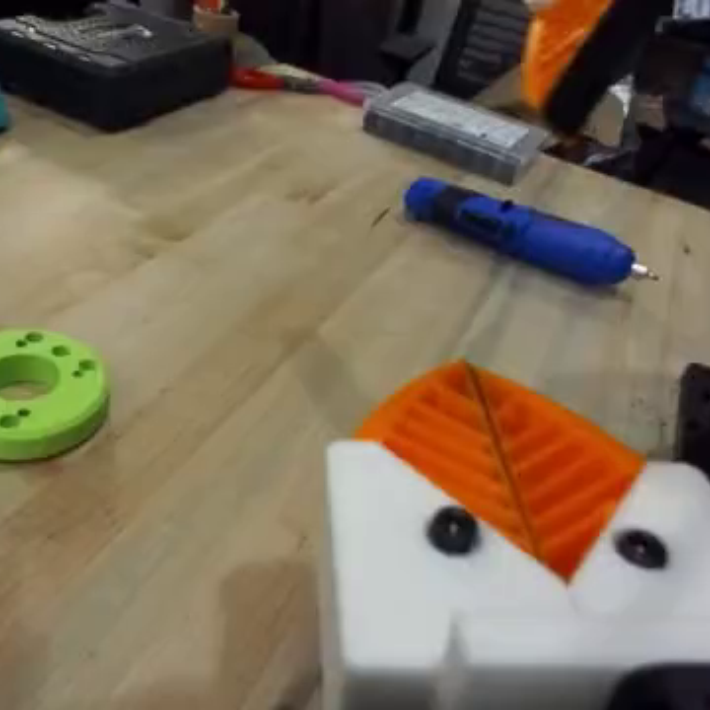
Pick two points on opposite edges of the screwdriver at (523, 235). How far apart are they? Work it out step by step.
True span: about 4.5 cm
Endpoints: (516, 258), (533, 208)
Span in the image = sqrt((533 - 516)^2 + (258 - 208)^2) = 53 px
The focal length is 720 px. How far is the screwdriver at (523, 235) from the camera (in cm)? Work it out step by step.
Depth = focal length * true span / span in the image = 720 * 4.5 / 53 = 61.1 cm
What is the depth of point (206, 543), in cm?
34.1
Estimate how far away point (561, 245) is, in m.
0.61
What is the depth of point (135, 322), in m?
0.47
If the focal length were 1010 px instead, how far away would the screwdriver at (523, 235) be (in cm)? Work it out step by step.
Depth = focal length * true span / span in the image = 1010 * 4.5 / 53 = 85.8 cm
